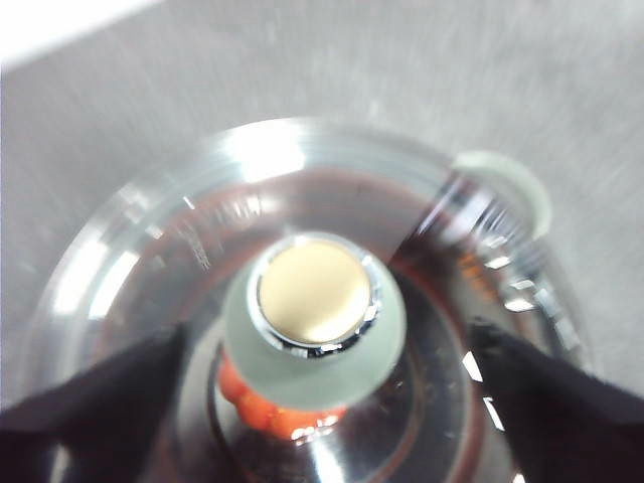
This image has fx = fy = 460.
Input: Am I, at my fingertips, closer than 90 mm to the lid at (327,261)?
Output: Yes.
